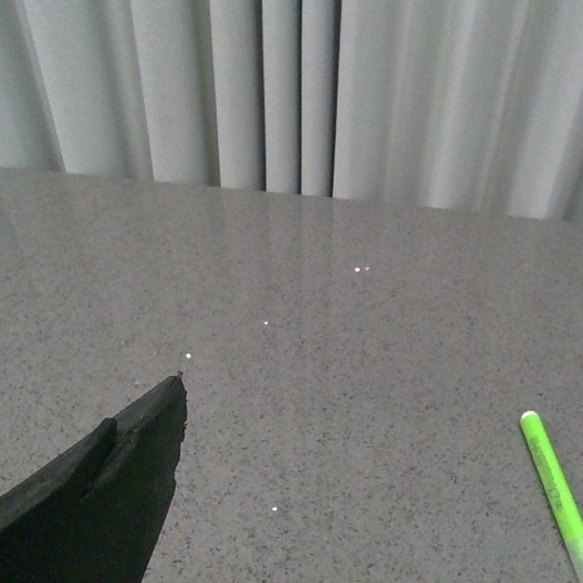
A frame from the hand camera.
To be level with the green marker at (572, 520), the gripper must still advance 113mm.
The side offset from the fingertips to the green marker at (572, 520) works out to 131mm to the right.
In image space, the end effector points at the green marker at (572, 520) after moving down.
